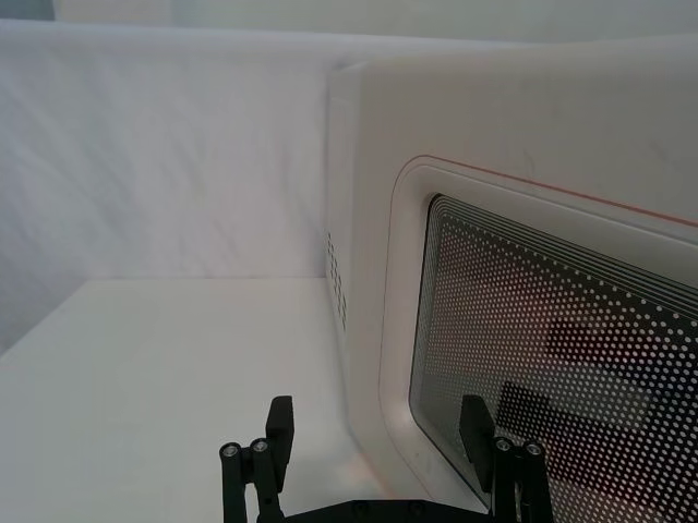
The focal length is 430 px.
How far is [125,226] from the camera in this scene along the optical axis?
52.5 cm

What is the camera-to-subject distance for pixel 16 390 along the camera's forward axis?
13.85 inches

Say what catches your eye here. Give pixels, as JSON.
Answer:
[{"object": "dotted window", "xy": [556, 349]}]

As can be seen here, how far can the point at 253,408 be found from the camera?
0.346 metres

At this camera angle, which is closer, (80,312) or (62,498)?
(62,498)

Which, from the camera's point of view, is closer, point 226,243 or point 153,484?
point 153,484

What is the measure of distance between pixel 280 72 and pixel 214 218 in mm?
189

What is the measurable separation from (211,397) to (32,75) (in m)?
0.389

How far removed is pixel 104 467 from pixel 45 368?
14.6cm

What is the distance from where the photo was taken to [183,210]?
1.722 ft

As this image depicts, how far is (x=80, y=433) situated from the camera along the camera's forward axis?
0.314 m

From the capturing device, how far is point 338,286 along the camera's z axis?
40.4 cm

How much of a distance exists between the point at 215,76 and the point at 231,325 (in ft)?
0.884

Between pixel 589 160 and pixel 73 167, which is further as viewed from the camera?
pixel 73 167

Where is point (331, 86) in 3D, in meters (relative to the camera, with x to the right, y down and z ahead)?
(-0.022, -0.183, 0.451)

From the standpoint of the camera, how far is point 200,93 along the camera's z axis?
0.472 m

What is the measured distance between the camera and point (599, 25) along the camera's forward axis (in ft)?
1.974

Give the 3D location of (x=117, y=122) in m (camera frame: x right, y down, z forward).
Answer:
(-0.261, -0.155, 0.476)
